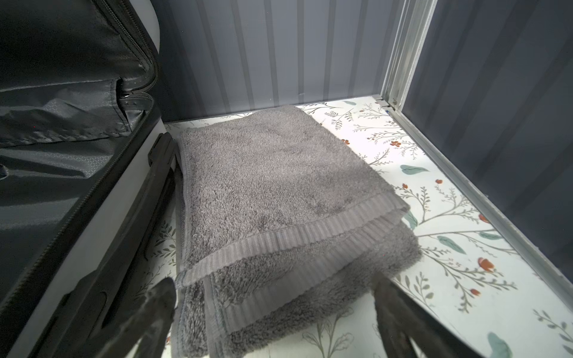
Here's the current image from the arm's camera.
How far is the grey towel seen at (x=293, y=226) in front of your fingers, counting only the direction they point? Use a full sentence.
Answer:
Looking down the gripper's axis, the fingertips are behind the grey towel seen at (x=293, y=226) by 81 mm.
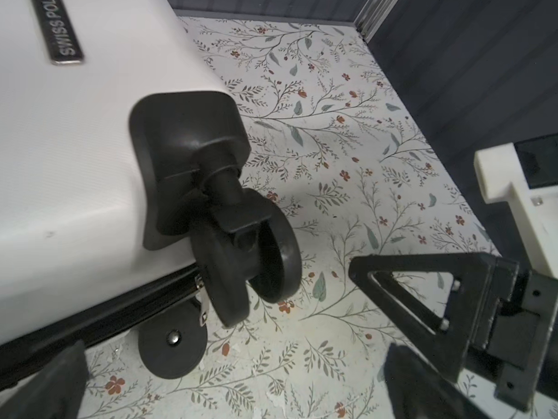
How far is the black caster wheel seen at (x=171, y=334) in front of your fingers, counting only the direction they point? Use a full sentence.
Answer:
Looking down the gripper's axis, the fingertips are behind the black caster wheel seen at (x=171, y=334) by 121 mm.
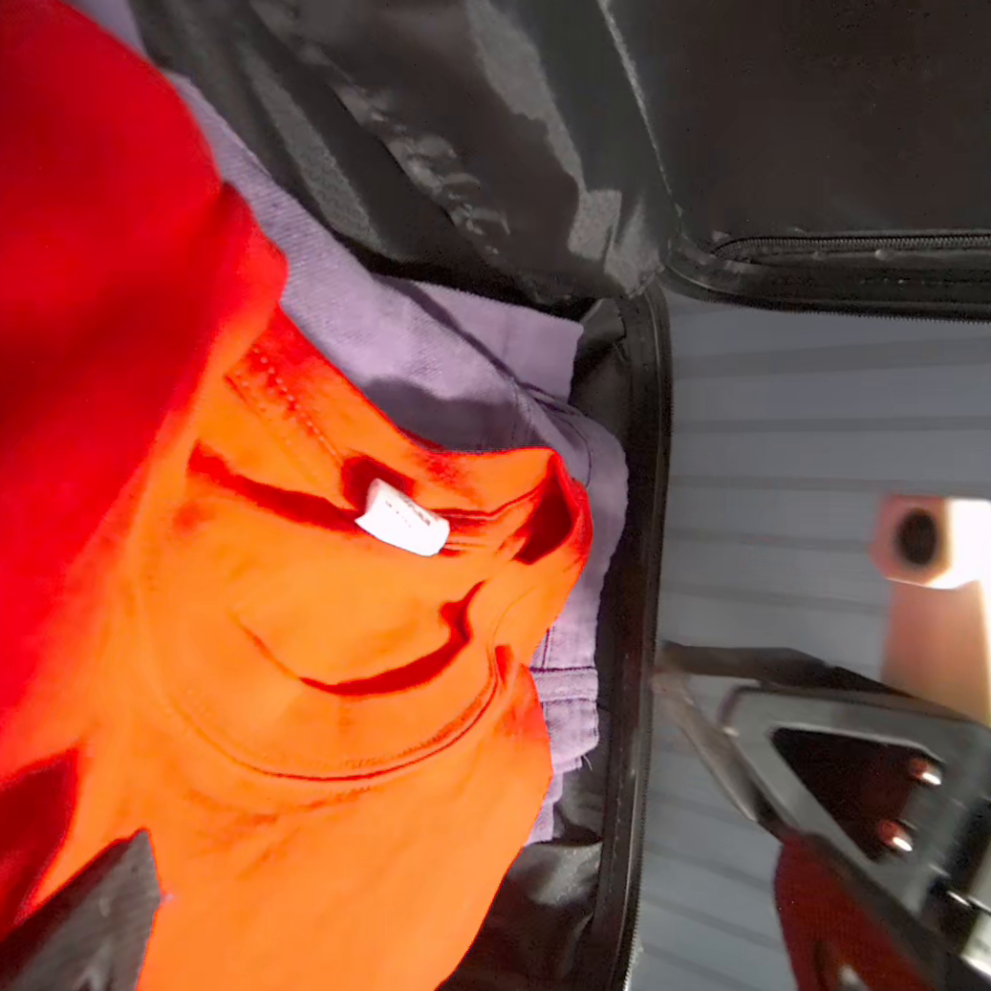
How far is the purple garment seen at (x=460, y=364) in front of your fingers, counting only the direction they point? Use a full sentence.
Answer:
Looking down the gripper's axis, the fingertips are behind the purple garment seen at (x=460, y=364) by 174 mm.
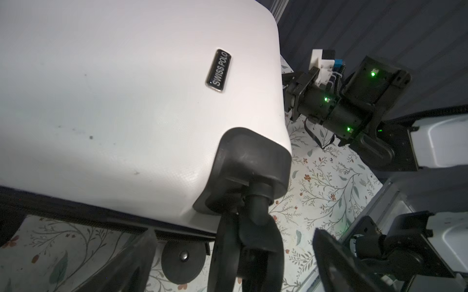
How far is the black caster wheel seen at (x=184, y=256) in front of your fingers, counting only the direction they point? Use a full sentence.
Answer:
Looking down the gripper's axis, the fingertips are behind the black caster wheel seen at (x=184, y=256) by 83 mm.
